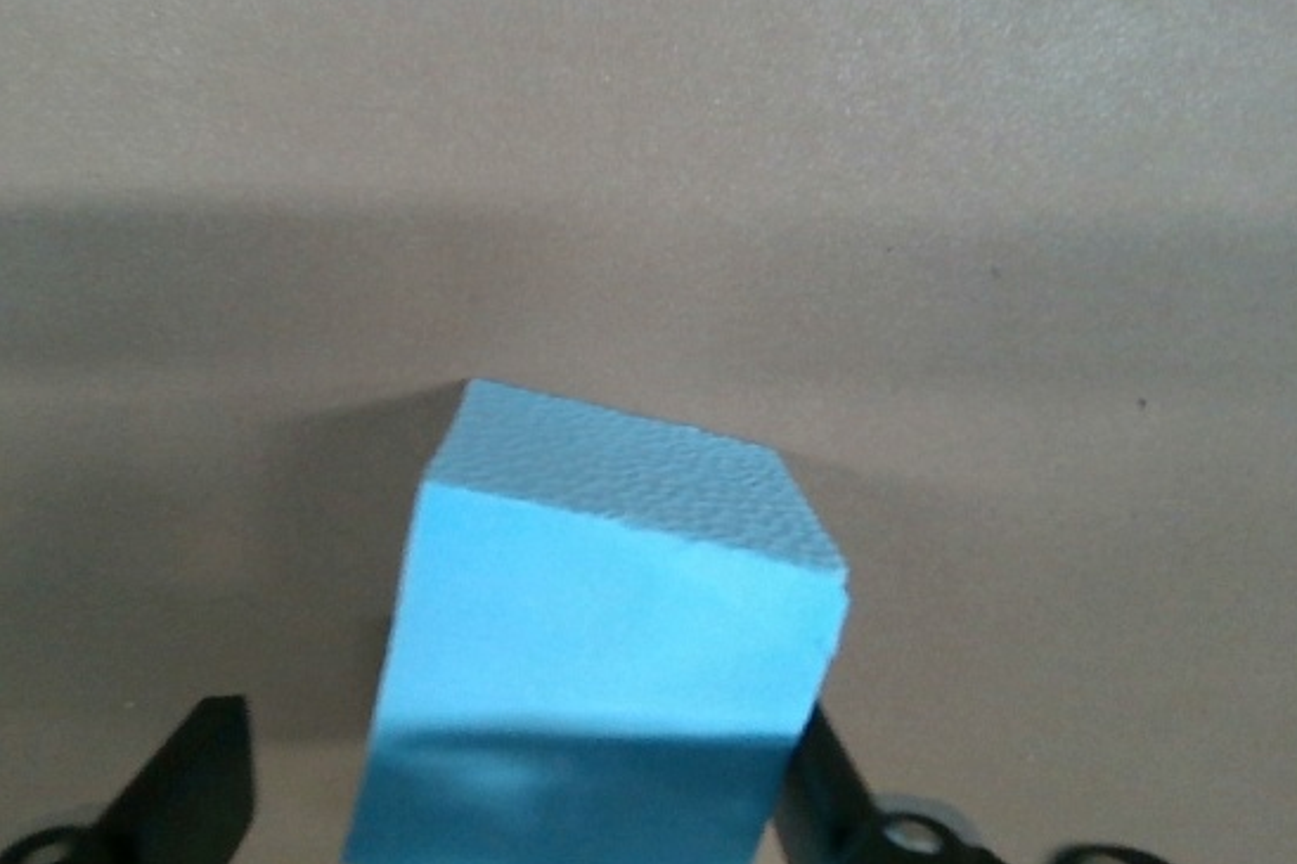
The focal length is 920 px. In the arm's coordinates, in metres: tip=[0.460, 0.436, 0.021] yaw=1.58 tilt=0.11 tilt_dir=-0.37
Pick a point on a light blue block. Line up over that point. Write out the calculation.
Light blue block: pixel (602, 637)
Spot straight below the gripper: (511, 715)
Offset right in the image ≈ 0.016 m
Offset up in the image ≈ 0.034 m
Image right, in the arm's axes = (cos(yaw), sin(yaw)) = (cos(1.58), sin(1.58)) = (-0.009, 1.000)
Image up, in the arm's axes = (-sin(yaw), cos(yaw)) = (-1.000, -0.009)
Move = offset right × image right + offset up × image up = 0.016 × (-0.009, 1.000) + 0.034 × (-1.000, -0.009) = (-0.034, 0.016) m
Goal = tip + move = (0.460, 0.436) + (-0.034, 0.016) = (0.426, 0.452) m
Length of the move = √((-0.034)² + 0.016²) = 0.038 m
Already lined up (within 0.02 m)? 0.038 ≥ 0.02, so no
